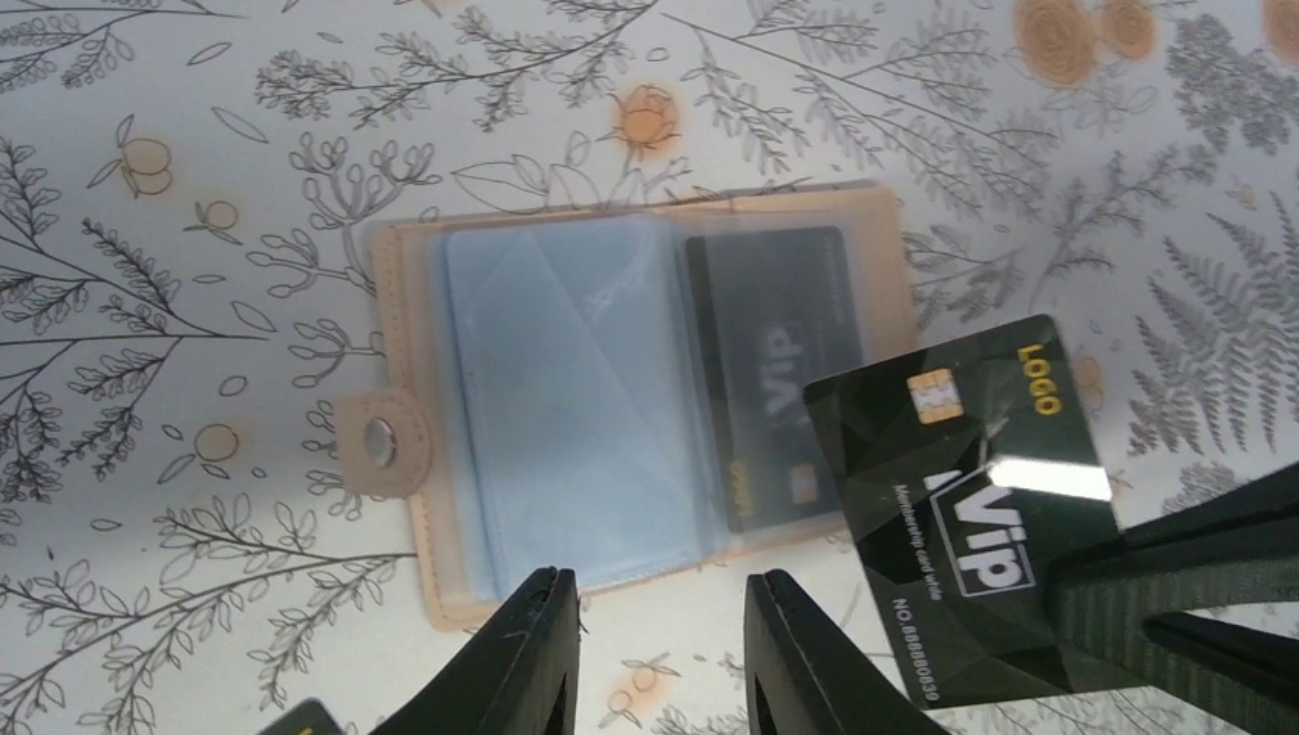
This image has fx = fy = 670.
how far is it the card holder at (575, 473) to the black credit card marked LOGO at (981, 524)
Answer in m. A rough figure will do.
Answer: About 0.10 m.
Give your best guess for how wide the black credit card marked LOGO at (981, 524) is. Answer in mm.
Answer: About 17 mm.
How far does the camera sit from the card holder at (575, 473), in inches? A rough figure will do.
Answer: About 7 in.
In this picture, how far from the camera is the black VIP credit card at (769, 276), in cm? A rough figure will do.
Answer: About 19 cm.
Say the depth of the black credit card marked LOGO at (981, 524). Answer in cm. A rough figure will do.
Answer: About 14 cm.
